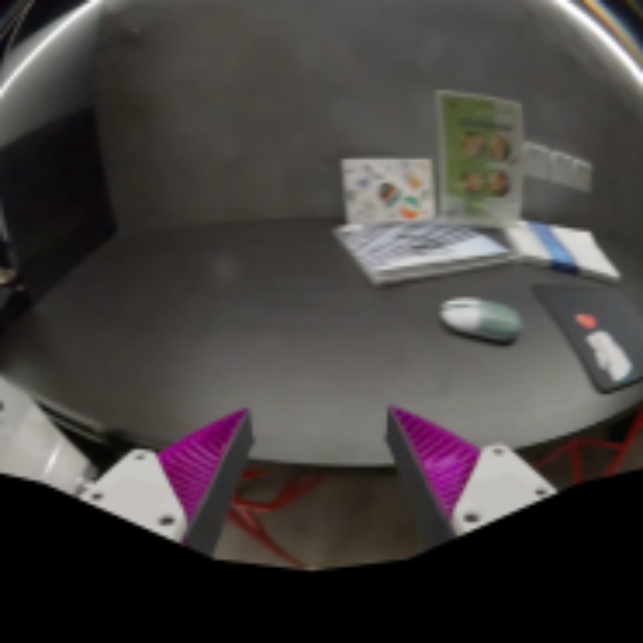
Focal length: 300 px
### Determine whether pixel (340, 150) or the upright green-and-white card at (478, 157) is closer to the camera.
the upright green-and-white card at (478, 157)

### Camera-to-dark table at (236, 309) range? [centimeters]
41.3 centimetres

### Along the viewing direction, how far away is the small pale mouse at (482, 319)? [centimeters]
33.2 centimetres

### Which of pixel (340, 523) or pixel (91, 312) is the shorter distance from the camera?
pixel (91, 312)

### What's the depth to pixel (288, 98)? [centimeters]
54.2 centimetres

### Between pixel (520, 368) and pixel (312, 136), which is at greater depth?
pixel (312, 136)

